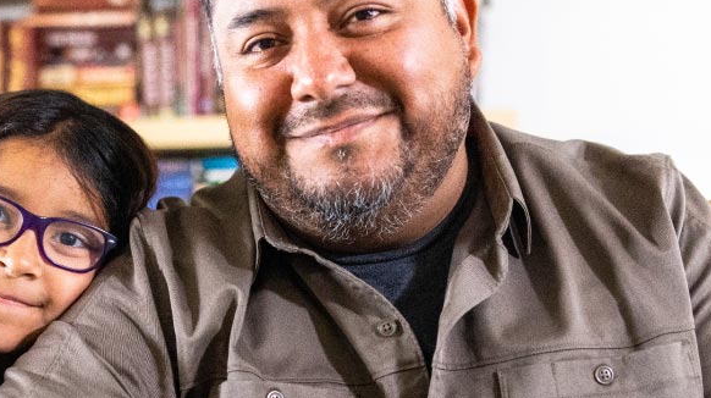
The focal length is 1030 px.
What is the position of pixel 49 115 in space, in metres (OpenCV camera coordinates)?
(-0.42, -0.11, 1.38)

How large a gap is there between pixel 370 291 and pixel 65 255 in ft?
1.33

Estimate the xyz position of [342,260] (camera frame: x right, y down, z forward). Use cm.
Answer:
(-2, 8, 128)

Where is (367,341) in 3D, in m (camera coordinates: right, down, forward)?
(0.01, 0.16, 1.16)

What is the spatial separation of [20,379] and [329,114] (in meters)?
0.47

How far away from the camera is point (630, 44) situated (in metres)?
2.70

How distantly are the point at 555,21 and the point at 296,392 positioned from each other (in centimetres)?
180

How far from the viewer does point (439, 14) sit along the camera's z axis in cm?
133

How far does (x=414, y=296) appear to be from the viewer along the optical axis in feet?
4.10

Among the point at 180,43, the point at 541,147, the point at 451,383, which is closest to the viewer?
the point at 451,383

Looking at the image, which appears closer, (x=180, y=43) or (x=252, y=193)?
(x=252, y=193)

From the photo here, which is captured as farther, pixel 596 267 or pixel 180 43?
pixel 180 43

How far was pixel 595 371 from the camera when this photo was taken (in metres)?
1.13

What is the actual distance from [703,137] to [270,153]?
171 centimetres

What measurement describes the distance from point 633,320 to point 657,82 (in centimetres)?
165

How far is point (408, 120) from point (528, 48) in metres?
1.51

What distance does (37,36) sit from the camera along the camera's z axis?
248 centimetres

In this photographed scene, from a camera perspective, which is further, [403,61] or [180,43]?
[180,43]

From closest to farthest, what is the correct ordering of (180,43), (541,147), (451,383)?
(451,383) < (541,147) < (180,43)

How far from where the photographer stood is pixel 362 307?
3.86 feet

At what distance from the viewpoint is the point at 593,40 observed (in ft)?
8.88

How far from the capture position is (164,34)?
96.6 inches

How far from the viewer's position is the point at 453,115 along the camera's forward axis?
1311 mm
